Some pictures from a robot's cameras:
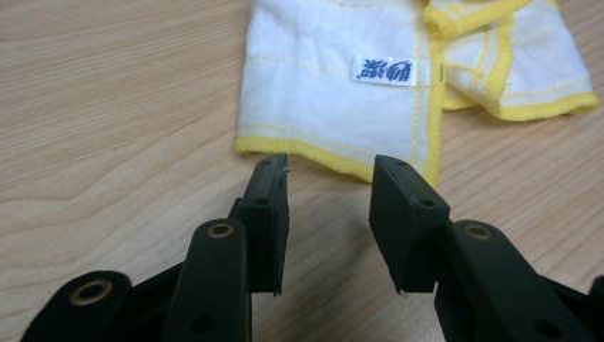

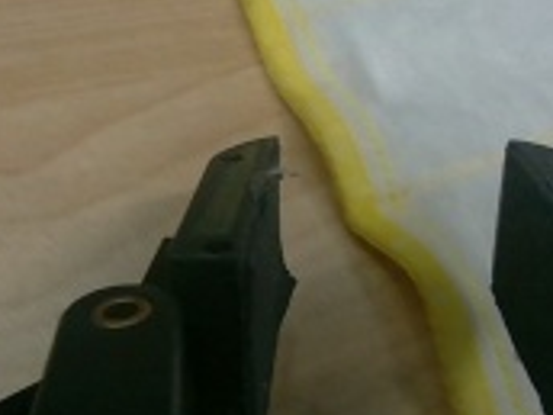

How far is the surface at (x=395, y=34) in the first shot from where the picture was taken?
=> 142 millimetres
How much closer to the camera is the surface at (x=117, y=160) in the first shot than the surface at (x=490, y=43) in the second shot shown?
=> 25 millimetres
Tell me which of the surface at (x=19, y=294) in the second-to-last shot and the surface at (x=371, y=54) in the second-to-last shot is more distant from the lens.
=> The surface at (x=371, y=54) in the second-to-last shot
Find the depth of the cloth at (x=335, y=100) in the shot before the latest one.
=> 131 millimetres
